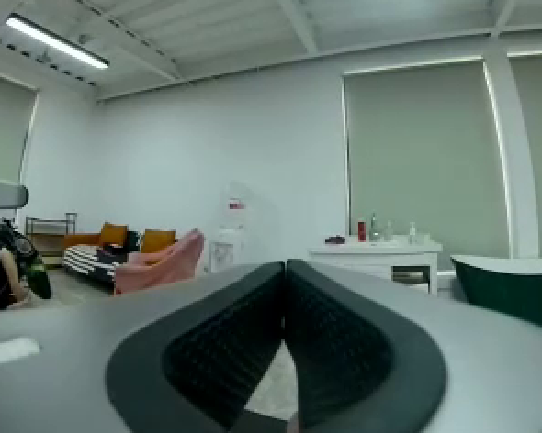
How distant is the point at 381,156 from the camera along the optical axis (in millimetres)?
2527

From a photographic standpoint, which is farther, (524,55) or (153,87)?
(153,87)

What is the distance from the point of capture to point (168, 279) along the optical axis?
2138 millimetres

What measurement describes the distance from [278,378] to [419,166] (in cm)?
208.8

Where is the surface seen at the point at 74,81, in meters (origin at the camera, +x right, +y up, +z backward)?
(-3.124, 1.879, -3.472)

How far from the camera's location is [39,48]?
8.362 ft

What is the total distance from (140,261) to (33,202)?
250.7 centimetres

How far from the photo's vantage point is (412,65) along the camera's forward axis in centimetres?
231.8

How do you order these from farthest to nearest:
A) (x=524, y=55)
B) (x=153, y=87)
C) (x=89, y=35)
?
(x=153, y=87), (x=89, y=35), (x=524, y=55)

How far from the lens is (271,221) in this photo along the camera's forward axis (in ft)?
9.527

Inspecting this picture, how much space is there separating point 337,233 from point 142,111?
10.285 feet

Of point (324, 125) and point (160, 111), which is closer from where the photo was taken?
point (324, 125)

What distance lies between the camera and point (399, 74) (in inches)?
94.64

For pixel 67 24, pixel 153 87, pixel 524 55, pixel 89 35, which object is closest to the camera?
pixel 524 55

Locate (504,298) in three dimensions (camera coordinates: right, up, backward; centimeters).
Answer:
(153.7, -65.9, -160.4)

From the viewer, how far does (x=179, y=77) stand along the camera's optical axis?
308.9cm

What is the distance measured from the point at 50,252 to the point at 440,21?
5351 millimetres

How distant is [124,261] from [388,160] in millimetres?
2971

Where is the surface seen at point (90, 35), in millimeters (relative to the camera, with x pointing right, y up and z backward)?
(-2059, 1839, -2323)

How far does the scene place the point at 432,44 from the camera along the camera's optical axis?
7.225 feet

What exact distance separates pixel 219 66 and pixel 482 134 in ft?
9.658

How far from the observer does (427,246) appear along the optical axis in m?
1.948
